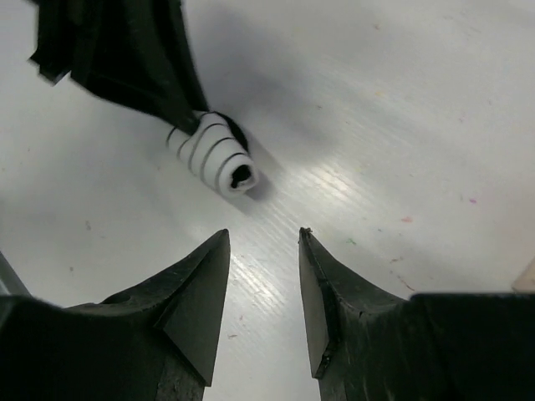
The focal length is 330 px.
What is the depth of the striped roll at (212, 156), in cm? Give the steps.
Real size: about 5.5 cm
Endpoints: (195, 131), (238, 195)
Size in pixels = sqrt((238 - 195)^2 + (195 - 131)^2) = 77 px
Distance = focal length * real size / size in pixels = 330 * 5.5 / 77 = 23.6 cm
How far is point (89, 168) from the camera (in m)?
0.301
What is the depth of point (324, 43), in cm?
25.7
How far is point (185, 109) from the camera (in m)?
0.221
